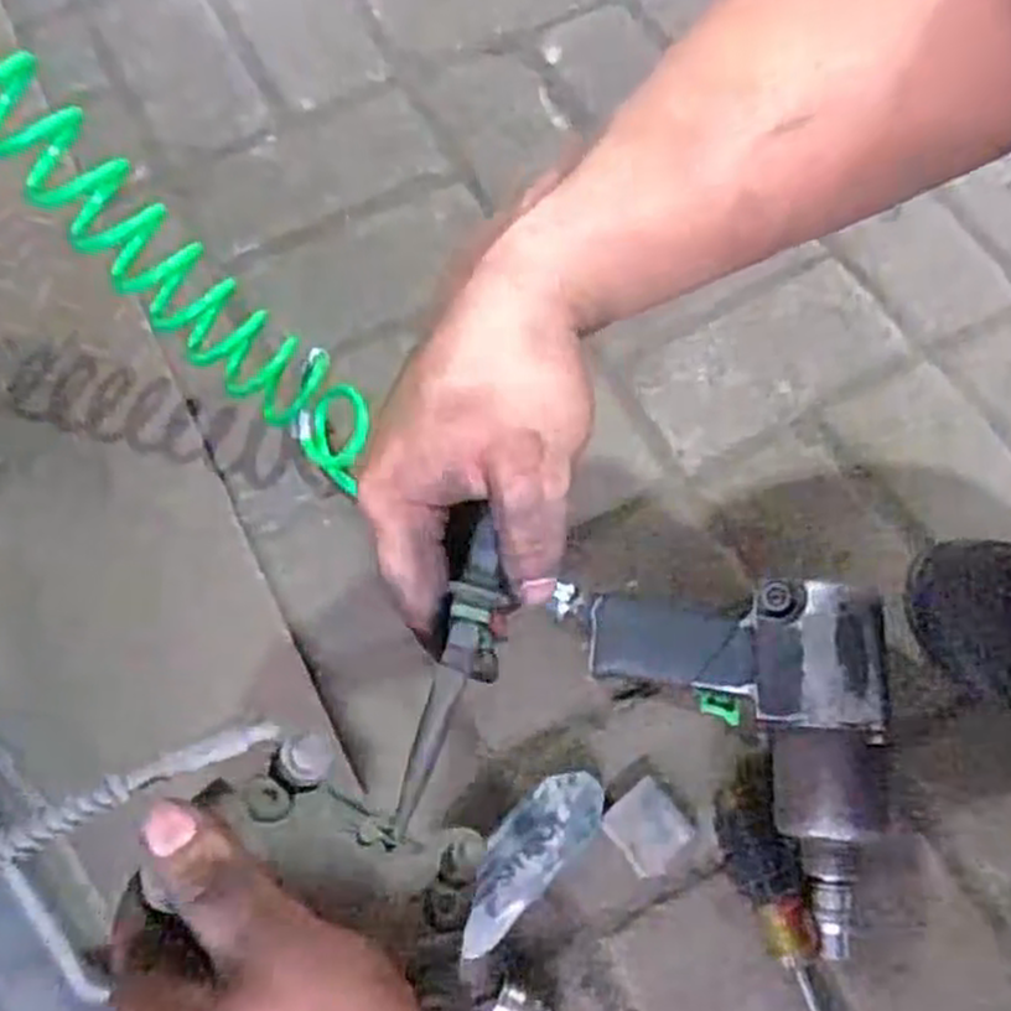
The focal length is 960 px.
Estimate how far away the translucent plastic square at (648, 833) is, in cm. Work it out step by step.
Edge pixels: (612, 804), (666, 873)
Physical size ≈ 5.2 cm
Size in pixels = √((666 − 612)² + (873 − 804)²) = 88 px
Distance from the camera = focal length × physical size ÷ size in pixels = 960 × 5.2 ÷ 88 = 56.7 cm
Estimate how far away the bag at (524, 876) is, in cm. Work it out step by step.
Edge pixels: (604, 790), (461, 957)
Physical size ≈ 12.8 cm
Size in pixels = √((604 − 461)² + (957 − 790)²) = 220 px
Distance from the camera = focal length × physical size ÷ size in pixels = 960 × 12.8 ÷ 220 = 55.9 cm
